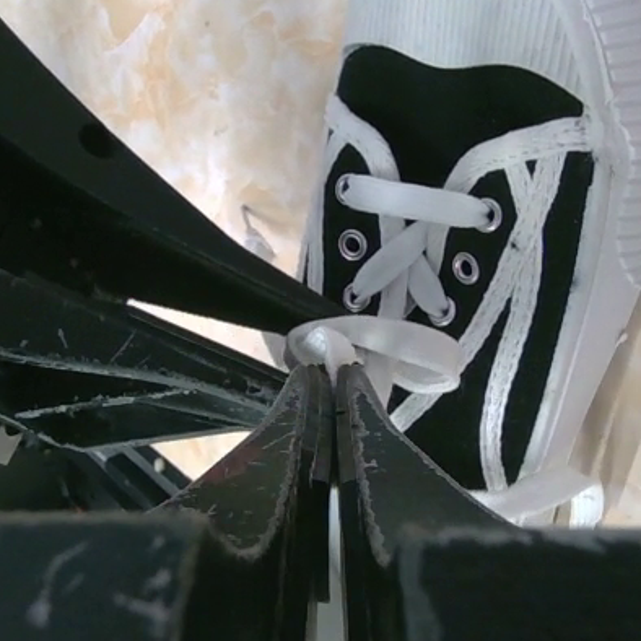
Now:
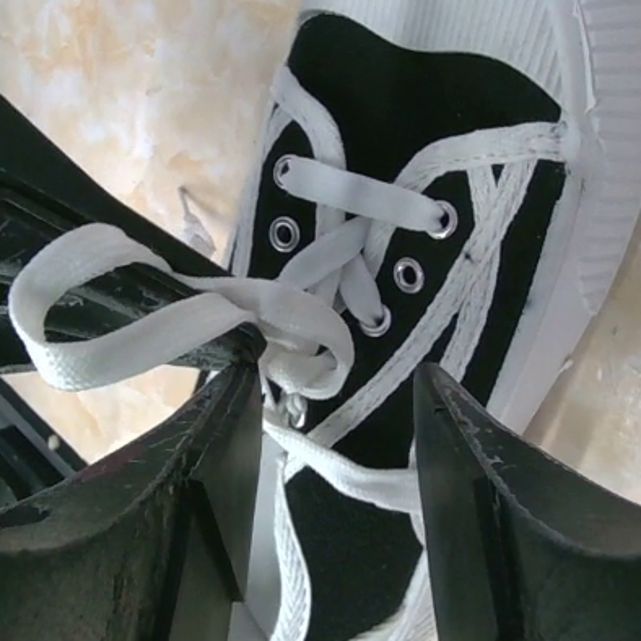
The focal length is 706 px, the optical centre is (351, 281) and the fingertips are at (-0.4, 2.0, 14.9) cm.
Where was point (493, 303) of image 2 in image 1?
[541, 285]
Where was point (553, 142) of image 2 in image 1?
[579, 134]
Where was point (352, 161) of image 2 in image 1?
[404, 173]
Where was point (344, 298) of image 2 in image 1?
[413, 296]
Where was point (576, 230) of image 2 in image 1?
[610, 211]
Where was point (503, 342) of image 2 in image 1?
[555, 320]
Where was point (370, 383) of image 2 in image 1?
[443, 369]
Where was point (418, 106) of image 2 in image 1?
[456, 117]
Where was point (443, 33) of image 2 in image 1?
[470, 50]
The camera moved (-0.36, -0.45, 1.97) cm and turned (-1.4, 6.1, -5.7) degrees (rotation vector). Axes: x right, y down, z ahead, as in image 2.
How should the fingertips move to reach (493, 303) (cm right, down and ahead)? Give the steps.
In image 1: (541, 285)
Lens distortion: small
Without the rotation = (541, 285) rotated by (1.4, -6.1, 5.7) degrees = (462, 283)
Shift in x = 462 - 493 = -31 px
Pixels from centre = 462 - 351 = 111 px
Depth = (focal length * move right - pixels from centre * move ahead) / shift = (706 * (-0.36) - 111 * 1.97) / (-31) = (-254.16 - 218.67) / (-31) = -472.83 / (-31) = 15.3 cm
Right of the camera = (x - centre x) * depth / focal length = (493 - 351) * 15.3 / 706 = 3.1 cm
Down from the camera = (y - centre y) * depth / focal length = (303 - 281) * 15.3 / 706 = 0.5 cm
Offset = (right, down, depth) - fingertips = (3.1, 0.5, 15.3) - (-0.4, 2.0, 14.9) = (3.5, -1.5, 0.4) cm
Is that point where the fingertips would close? maybe
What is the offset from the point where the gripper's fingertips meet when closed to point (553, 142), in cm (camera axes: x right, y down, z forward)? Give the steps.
In image 1: (579, 134)
Lens distortion: small
Without the rotation = (579, 134) rotated by (1.4, -6.1, 5.7) degrees = (513, 140)
Shift in x = 513 - 553 = -40 px
Pixels from centre = 513 - 351 = 162 px
Depth = (focal length * move right - pixels from centre * move ahead) / shift = (706 * (-0.36) - 162 * 1.97) / (-40) = (-254.16 - 319.14) / (-40) = -573.3 / (-40) = 14.3 cm
Right of the camera = (x - centre x) * depth / focal length = (553 - 351) * 14.3 / 706 = 4.1 cm
Down from the camera = (y - centre y) * depth / focal length = (142 - 281) * 14.3 / 706 = -2.8 cm
Offset = (right, down, depth) - fingertips = (4.1, -2.8, 14.3) - (-0.4, 2.0, 14.9) = (4.5, -4.8, -0.6) cm
Is that point where the fingertips would close? no
